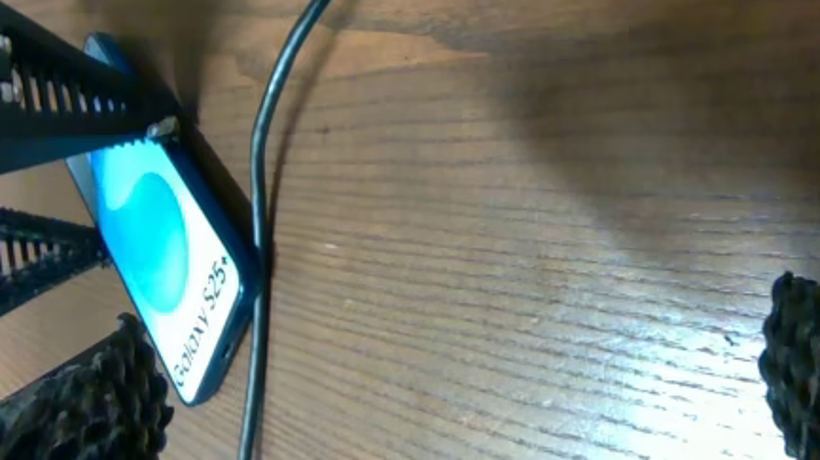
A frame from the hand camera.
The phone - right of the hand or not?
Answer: no
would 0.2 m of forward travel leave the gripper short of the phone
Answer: no
